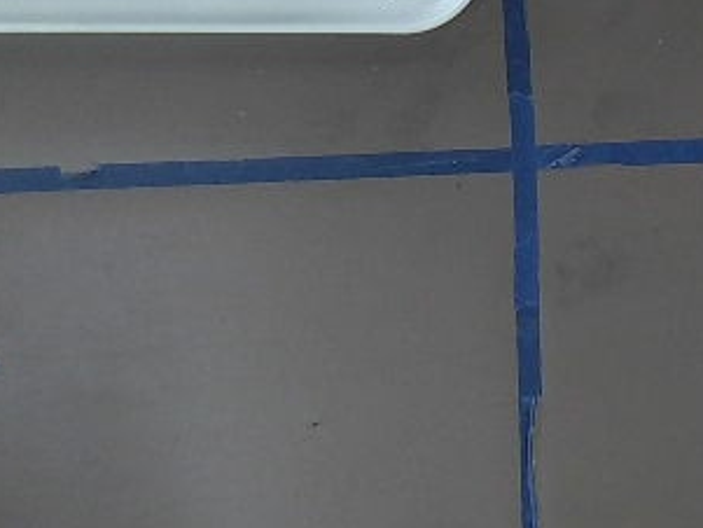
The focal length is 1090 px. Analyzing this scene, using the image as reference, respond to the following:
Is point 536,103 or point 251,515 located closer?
point 536,103

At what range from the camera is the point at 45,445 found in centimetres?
48.0

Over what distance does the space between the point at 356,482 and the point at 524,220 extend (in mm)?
134

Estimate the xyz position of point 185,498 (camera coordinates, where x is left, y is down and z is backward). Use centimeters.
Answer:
(7.0, 10.1, -47.8)

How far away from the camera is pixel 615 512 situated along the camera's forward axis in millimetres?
460

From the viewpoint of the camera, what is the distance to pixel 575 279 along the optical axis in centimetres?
45.0

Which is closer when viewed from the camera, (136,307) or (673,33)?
(673,33)

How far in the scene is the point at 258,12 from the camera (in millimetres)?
449

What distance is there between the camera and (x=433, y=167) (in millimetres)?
451

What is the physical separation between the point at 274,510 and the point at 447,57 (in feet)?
0.68

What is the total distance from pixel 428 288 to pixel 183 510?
0.467 ft

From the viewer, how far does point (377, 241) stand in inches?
17.99

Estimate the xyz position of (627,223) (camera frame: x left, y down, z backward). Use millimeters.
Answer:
(-115, -17, -444)

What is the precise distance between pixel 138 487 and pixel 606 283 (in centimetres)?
21.7

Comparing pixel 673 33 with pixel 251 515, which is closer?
pixel 673 33

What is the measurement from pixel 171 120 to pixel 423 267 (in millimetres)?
119

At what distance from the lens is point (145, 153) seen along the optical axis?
46.3cm

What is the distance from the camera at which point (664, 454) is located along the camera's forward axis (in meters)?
0.45

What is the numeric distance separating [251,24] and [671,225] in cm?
19.0

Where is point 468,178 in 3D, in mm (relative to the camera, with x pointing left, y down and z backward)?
(-48, -35, -450)

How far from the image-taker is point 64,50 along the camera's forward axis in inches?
18.18
